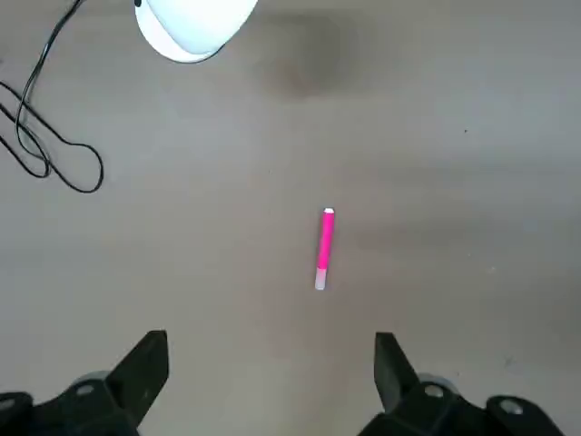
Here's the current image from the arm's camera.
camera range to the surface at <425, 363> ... 23.5 inches
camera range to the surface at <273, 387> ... 24.3 inches
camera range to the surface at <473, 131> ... 20.5 inches
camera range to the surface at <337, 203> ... 21.6 inches
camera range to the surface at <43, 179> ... 22.0 inches
